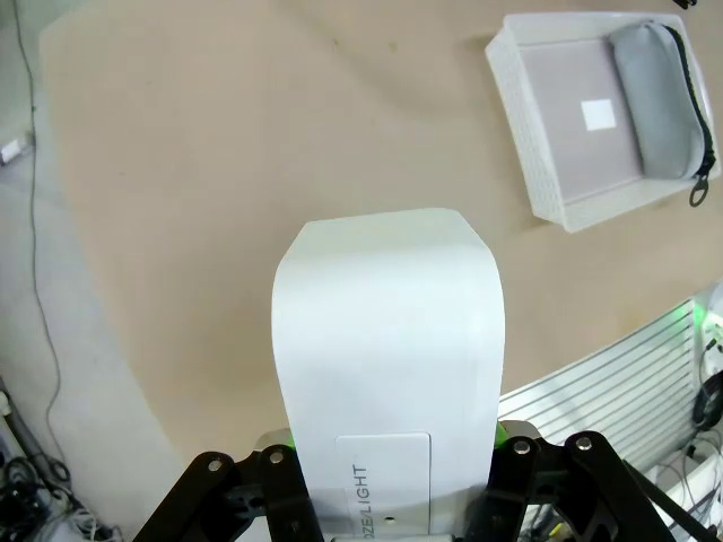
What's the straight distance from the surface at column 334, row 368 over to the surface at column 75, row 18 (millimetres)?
Close to 504 mm.
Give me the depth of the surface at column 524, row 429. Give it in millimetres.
Approximately 107 mm.
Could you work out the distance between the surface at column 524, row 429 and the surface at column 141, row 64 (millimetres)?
My estimate is 447 mm.
